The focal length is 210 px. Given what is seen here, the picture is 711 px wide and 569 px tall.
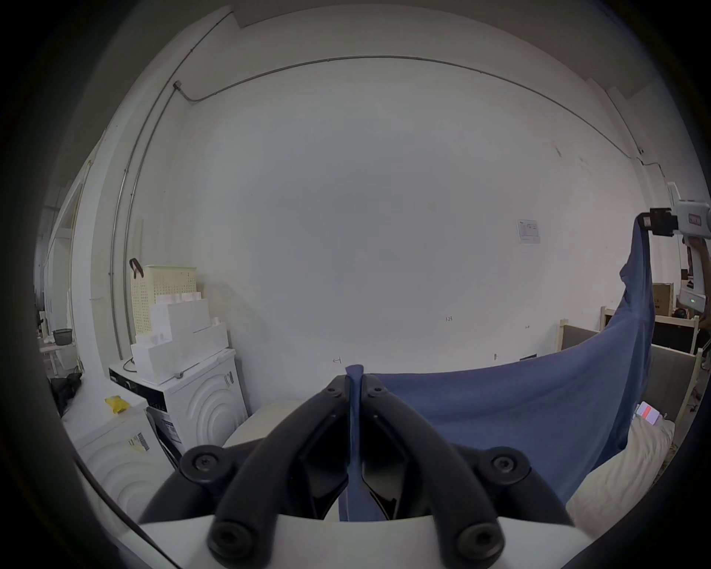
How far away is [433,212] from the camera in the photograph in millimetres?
1108

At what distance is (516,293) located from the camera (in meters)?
1.089

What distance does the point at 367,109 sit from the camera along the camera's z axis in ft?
3.596

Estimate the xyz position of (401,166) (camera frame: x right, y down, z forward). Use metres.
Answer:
(0.269, -0.710, 1.107)

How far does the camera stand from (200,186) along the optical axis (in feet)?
3.813

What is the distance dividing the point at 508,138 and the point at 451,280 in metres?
1.276

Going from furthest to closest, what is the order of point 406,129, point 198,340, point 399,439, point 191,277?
point 406,129 → point 191,277 → point 198,340 → point 399,439

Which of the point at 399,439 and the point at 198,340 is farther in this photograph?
the point at 198,340

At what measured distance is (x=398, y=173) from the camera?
110.9 centimetres

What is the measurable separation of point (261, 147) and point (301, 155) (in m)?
0.330

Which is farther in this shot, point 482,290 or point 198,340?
point 482,290

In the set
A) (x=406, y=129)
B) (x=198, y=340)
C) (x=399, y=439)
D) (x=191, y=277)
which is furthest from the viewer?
(x=406, y=129)

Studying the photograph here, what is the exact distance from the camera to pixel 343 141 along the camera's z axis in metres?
1.110

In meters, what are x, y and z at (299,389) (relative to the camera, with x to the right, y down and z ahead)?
(-0.341, 0.631, 1.147)

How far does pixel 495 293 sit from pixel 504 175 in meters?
0.825

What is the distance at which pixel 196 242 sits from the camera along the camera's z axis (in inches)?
46.12

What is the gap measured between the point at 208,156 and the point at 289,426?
187.4 centimetres

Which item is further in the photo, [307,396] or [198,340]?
[307,396]

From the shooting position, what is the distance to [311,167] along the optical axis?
112.3cm

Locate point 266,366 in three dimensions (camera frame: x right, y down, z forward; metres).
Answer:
(-0.555, 0.504, 1.158)

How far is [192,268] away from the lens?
39.67 inches

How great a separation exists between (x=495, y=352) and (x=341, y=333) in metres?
0.975

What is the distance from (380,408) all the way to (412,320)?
3.592ft
